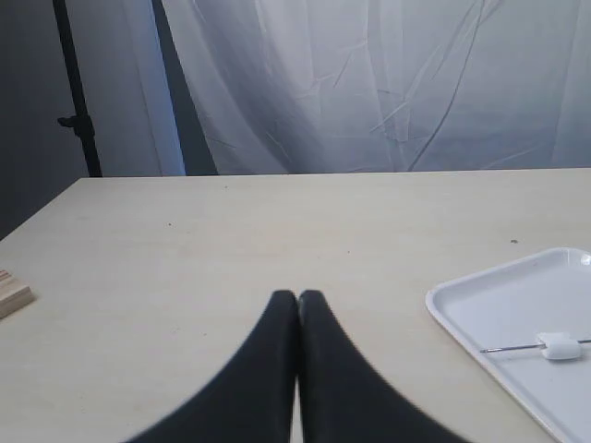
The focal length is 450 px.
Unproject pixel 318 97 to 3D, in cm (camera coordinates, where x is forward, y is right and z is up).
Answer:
(78.8, 4.1, 17.9)

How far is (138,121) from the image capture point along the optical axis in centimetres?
102.6

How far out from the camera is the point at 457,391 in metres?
0.33

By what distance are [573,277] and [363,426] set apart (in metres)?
0.45

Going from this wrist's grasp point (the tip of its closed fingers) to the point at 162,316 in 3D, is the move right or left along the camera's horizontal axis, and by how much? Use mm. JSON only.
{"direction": "left", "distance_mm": 123}

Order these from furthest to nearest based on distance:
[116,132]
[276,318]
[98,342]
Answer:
[116,132]
[98,342]
[276,318]

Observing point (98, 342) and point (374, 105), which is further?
point (374, 105)

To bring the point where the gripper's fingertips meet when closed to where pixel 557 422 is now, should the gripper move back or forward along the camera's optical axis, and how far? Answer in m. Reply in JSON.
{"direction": "forward", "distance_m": 0.181}

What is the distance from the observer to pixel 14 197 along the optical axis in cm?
101.2

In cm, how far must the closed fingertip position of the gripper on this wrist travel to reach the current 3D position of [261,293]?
32.9

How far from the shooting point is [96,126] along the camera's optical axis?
1.02 m

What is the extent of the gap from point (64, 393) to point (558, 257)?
18.02 inches

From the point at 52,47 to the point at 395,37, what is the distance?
2.098ft

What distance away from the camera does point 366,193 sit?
0.63 metres

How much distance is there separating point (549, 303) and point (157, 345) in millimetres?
342

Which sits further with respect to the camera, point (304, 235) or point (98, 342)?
point (304, 235)

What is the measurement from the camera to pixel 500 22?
2.264 feet

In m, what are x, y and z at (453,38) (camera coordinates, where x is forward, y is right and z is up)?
(0.707, 0.245, 0.250)

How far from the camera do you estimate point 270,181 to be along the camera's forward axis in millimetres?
685

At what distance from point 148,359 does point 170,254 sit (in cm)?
15.8

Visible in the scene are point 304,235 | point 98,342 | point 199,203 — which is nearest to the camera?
point 98,342

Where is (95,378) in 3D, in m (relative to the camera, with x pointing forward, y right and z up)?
(0.359, -0.155, -0.139)

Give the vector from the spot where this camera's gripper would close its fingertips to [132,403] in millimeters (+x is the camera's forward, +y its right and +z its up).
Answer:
(216, -120, -117)

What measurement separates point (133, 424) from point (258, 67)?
2.017 feet

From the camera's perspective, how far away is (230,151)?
918 mm

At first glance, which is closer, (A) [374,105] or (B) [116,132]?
(A) [374,105]

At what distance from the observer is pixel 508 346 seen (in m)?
0.36
